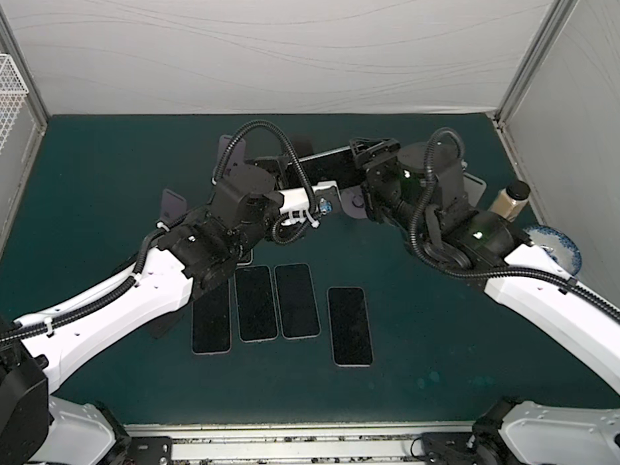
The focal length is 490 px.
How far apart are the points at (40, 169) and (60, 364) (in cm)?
80.3
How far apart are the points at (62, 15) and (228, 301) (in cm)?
69.1
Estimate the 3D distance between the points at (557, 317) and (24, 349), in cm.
50.7
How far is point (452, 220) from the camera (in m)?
0.576
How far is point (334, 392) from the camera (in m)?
0.841
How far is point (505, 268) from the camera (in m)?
0.510
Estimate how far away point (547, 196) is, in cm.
113.3
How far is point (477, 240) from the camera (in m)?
0.538
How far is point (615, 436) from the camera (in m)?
0.489
